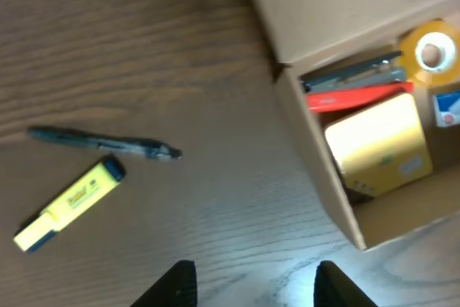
How far left or right of the fingertips is the dark pen at (x=148, y=148) in millimetres? Leave out the unit. Use signs: + is left. -> 95
move needed by the fingertips to reach the tape roll at (x=432, y=71), gripper frame
Give it in millimetres. Leave out the unit. Count left and down and forward as positive. -> [-161, -12, 231]
Is the gripper to the left of the highlighter at (x=101, y=179) in the image? -> No.
How much further along its pointing direction must the tool tip go to reach the level of the dark pen at (x=148, y=148) in millimetres? Leave out the unit. -> 211
How far to go forward till I'm level with the highlighter at (x=101, y=179) in millimetres? Leave out the unit. -> 194
